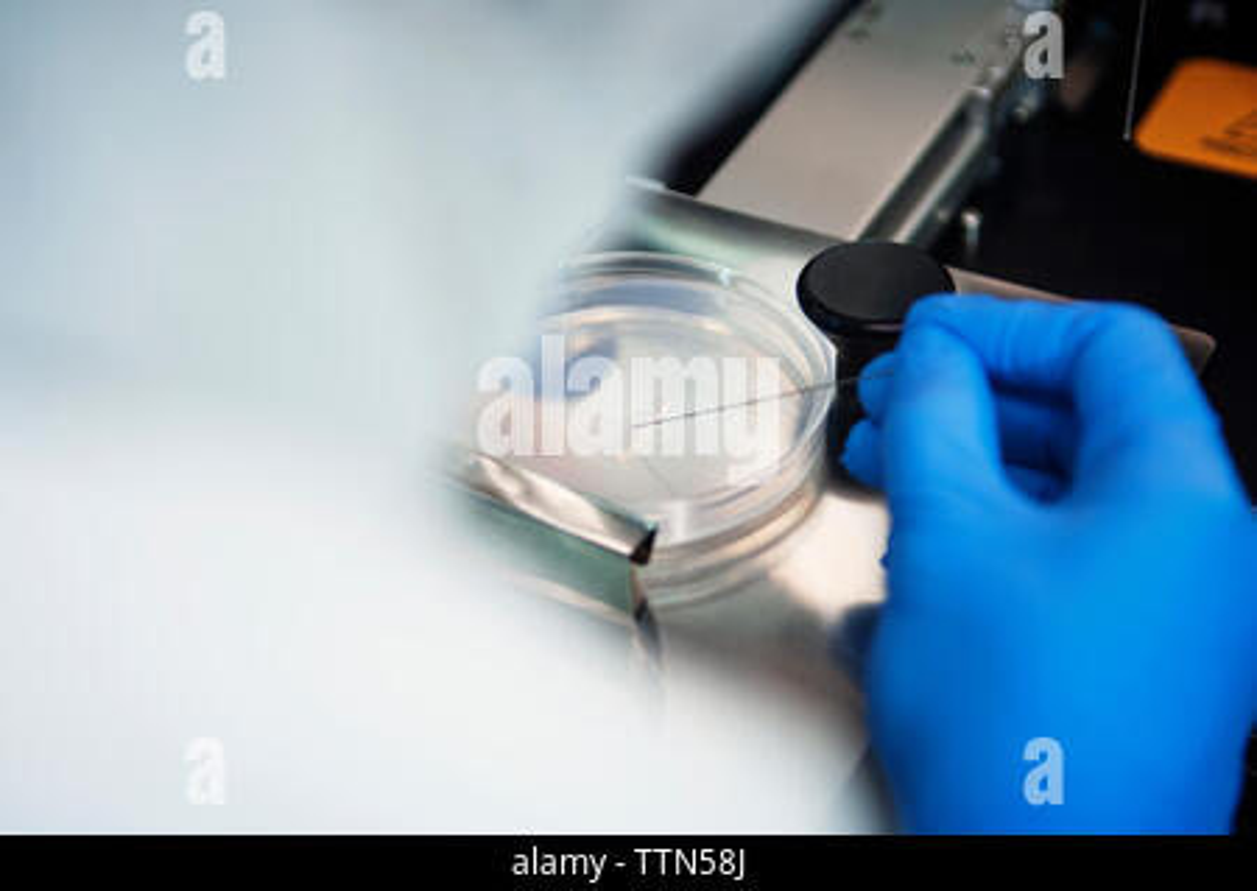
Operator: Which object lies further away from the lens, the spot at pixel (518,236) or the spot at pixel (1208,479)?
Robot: The spot at pixel (518,236)
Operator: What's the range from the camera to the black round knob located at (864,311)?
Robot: 19.5 inches
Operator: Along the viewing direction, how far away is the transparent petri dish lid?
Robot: 20.4 inches
